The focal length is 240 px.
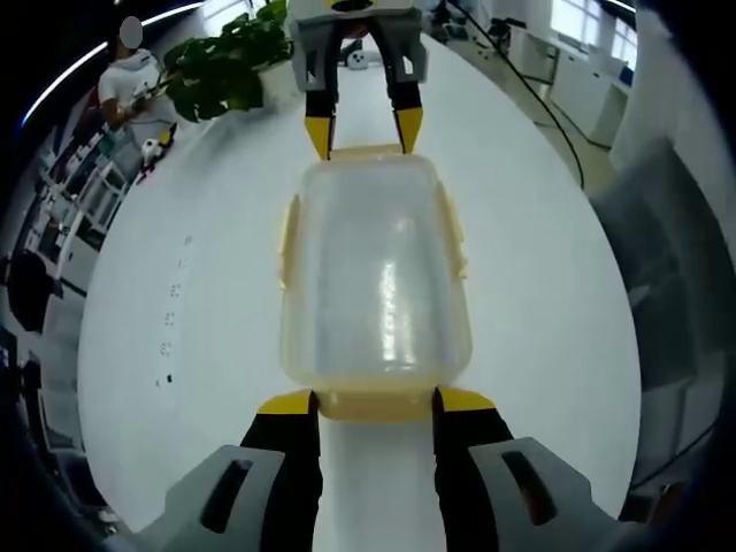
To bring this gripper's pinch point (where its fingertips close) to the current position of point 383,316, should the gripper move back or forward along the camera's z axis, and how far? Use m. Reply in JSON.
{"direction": "forward", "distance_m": 0.073}

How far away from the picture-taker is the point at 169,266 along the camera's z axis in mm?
284

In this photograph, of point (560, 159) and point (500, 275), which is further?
point (560, 159)

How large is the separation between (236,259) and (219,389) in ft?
0.509

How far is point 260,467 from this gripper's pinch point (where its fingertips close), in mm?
83

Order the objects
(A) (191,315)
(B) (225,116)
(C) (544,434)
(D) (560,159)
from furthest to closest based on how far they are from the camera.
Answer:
1. (B) (225,116)
2. (D) (560,159)
3. (A) (191,315)
4. (C) (544,434)

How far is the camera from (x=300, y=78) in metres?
0.132

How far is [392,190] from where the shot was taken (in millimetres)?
239

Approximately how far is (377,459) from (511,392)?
12.9 cm

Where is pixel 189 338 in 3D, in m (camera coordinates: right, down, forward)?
(-0.227, 0.076, 0.230)

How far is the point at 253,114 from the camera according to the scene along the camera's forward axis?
44.8cm

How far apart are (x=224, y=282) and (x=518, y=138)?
1.569ft

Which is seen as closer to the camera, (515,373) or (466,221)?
(515,373)

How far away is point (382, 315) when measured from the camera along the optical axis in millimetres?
198

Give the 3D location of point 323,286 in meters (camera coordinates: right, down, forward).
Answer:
(-0.044, 0.009, 0.212)

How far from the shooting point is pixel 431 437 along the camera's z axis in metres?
0.168

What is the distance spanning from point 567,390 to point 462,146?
333mm

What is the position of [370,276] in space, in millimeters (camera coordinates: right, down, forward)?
(-3, 0, 213)

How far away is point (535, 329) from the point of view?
0.629 feet

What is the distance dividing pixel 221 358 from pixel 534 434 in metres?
0.323

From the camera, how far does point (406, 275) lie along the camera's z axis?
210mm

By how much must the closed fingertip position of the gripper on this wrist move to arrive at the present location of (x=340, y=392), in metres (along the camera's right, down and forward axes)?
(-0.014, 0.007, -0.013)

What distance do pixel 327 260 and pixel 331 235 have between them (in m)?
0.027

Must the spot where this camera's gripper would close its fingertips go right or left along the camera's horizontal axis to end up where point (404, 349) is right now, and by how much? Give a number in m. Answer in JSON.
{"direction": "right", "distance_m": 0.026}

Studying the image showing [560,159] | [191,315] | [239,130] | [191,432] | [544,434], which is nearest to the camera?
[544,434]

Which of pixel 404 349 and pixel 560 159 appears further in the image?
pixel 560 159

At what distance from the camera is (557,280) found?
0.207m
